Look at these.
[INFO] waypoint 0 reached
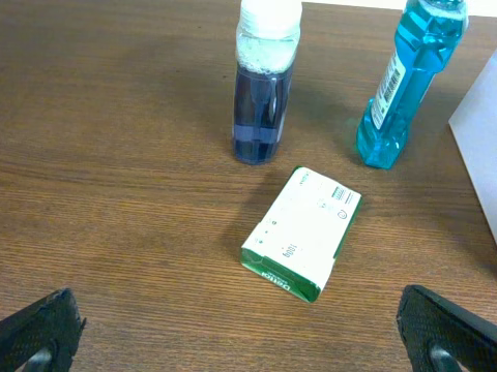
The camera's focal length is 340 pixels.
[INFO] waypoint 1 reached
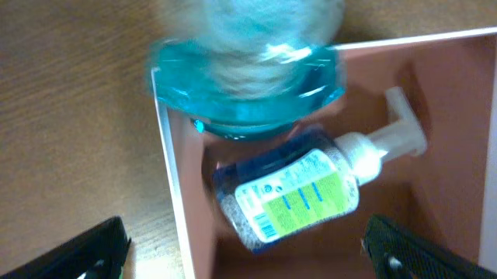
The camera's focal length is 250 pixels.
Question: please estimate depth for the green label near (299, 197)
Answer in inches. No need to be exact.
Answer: 8 inches

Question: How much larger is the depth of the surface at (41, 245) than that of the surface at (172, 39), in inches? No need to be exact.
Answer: 2 inches

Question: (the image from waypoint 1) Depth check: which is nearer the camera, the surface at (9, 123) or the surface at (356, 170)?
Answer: The surface at (356, 170)

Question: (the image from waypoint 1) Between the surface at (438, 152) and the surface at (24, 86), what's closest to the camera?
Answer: The surface at (438, 152)

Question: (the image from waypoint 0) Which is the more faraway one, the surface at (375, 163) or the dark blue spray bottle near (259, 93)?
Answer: The surface at (375, 163)

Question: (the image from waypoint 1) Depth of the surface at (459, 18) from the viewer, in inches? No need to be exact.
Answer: 8 inches

